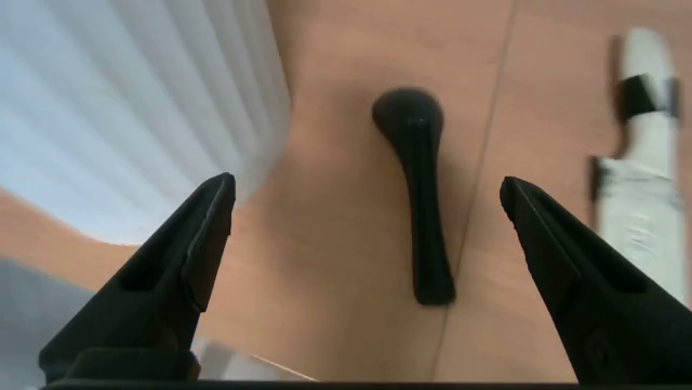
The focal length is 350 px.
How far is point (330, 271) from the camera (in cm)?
21.8
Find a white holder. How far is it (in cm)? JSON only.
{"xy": [129, 98], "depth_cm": 11.6}
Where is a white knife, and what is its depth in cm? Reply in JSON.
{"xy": [638, 185], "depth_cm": 23.7}
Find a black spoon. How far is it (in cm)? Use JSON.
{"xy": [420, 206], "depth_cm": 21.8}
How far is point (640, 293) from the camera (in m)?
0.074
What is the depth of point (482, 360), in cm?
19.7
